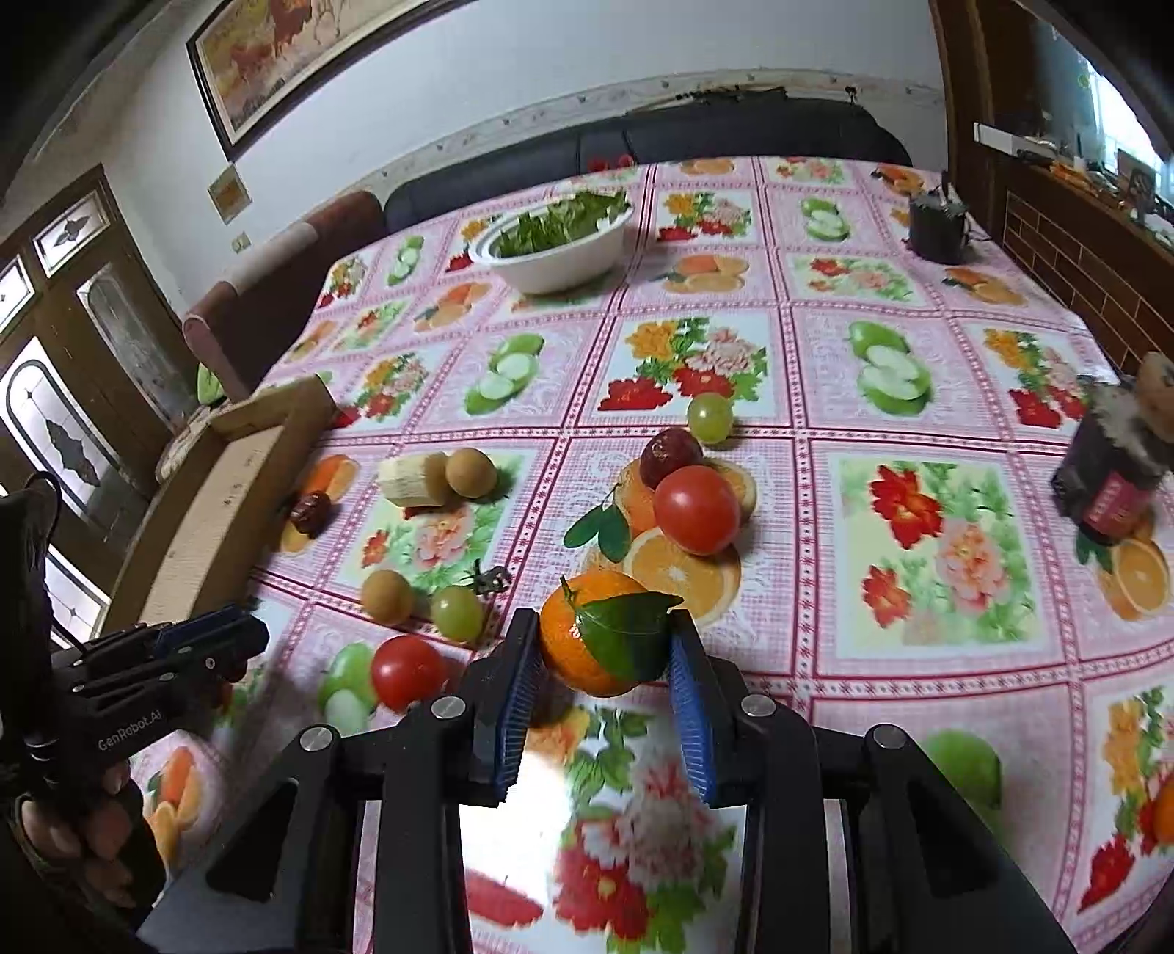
Operator: If the green grape at (x=458, y=610) were pulled directly toward the red tomato at (x=695, y=505), would it move to the left or right in the image?
a: right
b: left
Robot: a
Operator: If some code reports x(the red tomato at (x=695, y=505)) < x(the green grape at (x=458, y=610)) for this photo, which way across the image, right or left, does its x-axis run?
a: right
b: left
Robot: b
